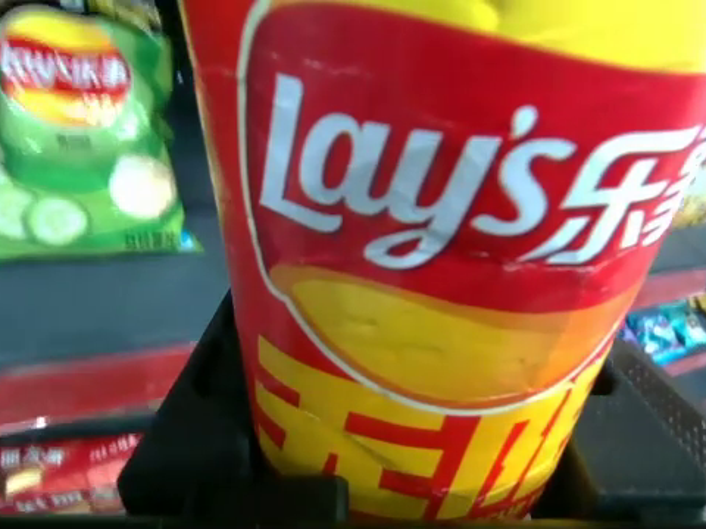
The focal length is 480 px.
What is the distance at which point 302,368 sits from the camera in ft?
0.202

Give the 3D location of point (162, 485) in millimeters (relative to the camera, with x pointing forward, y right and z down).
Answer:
(70, -28, 32)

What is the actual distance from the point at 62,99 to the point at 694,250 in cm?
71.1

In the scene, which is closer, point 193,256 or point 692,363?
point 193,256

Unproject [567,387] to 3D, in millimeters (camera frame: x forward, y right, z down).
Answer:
(62, 27, 16)

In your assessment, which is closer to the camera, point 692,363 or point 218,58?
point 218,58

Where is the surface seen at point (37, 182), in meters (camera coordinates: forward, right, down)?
(0.306, -0.201, -0.052)

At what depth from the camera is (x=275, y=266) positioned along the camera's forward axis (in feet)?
0.185

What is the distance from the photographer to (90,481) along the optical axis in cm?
53.0

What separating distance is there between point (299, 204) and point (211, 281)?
347 millimetres

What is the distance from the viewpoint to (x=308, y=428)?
0.066 meters

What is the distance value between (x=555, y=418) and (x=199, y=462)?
51mm

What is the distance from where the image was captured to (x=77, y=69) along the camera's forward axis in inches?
12.06

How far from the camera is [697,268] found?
2.000 ft

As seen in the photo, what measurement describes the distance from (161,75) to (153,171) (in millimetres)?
79

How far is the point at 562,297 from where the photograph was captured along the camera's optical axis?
2.09 inches

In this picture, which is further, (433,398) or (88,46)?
(88,46)

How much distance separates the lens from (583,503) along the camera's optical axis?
0.071m

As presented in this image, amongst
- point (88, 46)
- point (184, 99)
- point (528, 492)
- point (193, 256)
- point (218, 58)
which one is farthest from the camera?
point (184, 99)

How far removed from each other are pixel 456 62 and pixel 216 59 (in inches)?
0.94

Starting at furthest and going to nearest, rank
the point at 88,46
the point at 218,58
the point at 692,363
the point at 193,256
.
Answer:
the point at 692,363 → the point at 193,256 → the point at 88,46 → the point at 218,58

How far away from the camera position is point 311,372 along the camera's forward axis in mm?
61
